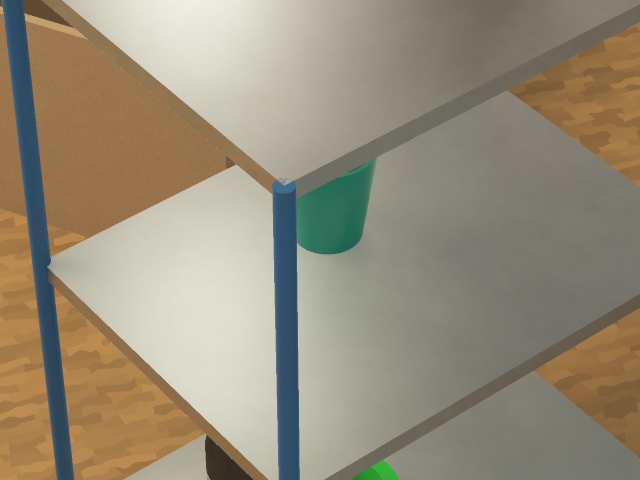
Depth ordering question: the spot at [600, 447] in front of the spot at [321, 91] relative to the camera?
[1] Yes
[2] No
2
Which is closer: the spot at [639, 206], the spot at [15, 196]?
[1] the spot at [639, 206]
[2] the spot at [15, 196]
1
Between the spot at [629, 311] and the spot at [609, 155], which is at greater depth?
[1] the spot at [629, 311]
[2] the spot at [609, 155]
2
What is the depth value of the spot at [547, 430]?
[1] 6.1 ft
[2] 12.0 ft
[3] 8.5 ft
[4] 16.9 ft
1
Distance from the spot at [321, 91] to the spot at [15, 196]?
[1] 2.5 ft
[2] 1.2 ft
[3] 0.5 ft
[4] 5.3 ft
1
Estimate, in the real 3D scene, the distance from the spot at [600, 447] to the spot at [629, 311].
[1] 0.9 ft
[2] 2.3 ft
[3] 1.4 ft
1
